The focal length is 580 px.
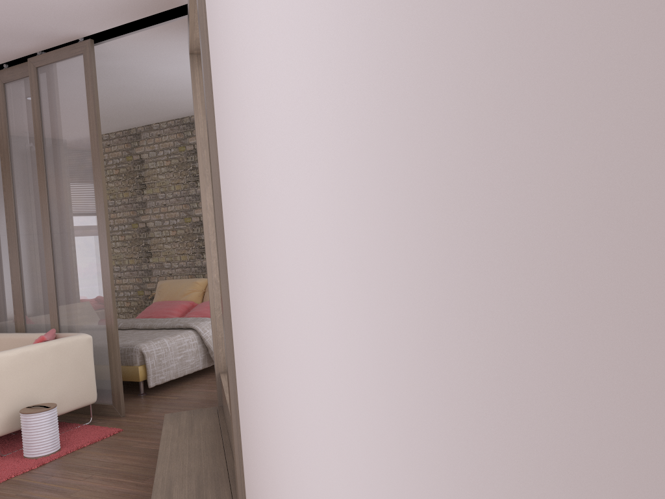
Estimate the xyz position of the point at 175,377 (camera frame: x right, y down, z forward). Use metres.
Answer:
(-1.59, 1.29, 5.82)

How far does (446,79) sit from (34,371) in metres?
4.71

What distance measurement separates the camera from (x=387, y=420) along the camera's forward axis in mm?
438

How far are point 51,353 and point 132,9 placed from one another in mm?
2707

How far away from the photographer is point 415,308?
363 mm

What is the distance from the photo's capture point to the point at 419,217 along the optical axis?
346 millimetres

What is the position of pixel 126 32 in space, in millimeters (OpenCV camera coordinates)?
(-1754, -1848, 4914)

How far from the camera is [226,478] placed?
9.24ft

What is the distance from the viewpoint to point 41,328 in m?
5.40

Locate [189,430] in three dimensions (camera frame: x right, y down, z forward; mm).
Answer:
(-897, 1138, 3623)

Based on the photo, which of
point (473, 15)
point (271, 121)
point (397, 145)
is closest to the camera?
point (473, 15)

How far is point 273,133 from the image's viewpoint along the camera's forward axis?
86 cm

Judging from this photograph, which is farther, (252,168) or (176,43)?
(176,43)

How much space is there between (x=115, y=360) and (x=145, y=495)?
6.13 feet

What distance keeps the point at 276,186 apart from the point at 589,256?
27.8 inches

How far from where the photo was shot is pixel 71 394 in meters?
4.57

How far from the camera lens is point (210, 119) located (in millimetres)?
2243

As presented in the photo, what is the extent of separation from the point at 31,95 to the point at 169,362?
2.81m

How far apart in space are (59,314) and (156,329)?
1.45 m

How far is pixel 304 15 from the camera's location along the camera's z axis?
0.60m

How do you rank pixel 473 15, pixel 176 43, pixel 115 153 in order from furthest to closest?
pixel 115 153
pixel 176 43
pixel 473 15

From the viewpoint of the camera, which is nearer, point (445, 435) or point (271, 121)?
point (445, 435)

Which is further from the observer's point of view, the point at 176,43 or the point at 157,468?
the point at 176,43
